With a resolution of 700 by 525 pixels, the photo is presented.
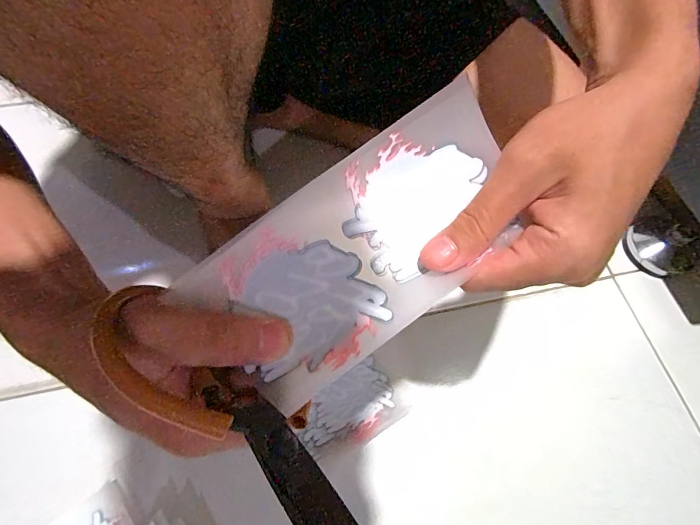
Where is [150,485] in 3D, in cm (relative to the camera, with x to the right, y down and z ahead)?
(-17.6, 19.7, 34.9)

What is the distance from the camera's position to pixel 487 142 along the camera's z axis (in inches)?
7.98

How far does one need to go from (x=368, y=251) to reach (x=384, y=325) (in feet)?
0.134

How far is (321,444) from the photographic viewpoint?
0.371 metres

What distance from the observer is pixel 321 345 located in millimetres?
195

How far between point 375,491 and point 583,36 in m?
0.375

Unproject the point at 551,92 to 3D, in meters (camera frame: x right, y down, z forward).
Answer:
(0.201, -0.170, 0.395)

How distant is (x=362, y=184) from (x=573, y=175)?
0.096 metres

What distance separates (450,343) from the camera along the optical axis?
0.427 metres

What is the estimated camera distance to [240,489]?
1.185ft

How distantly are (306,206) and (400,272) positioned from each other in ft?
0.197

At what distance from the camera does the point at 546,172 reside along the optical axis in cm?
17.7

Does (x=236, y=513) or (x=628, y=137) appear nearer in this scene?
(x=628, y=137)

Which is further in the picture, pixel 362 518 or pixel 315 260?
pixel 362 518

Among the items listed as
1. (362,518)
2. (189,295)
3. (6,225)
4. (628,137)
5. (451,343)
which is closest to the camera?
(628,137)

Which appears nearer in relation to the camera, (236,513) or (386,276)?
(386,276)

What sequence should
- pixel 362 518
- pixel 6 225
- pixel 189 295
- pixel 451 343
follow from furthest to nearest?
pixel 451 343 → pixel 362 518 → pixel 6 225 → pixel 189 295

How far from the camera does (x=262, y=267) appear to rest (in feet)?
0.682

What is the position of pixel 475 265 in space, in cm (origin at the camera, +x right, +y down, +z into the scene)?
(6.1, 0.1, 19.3)

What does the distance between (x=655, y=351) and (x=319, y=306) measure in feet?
1.447

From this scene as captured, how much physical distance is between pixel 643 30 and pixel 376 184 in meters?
0.141

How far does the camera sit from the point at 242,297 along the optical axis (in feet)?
0.673

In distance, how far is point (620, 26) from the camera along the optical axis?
7.64 inches
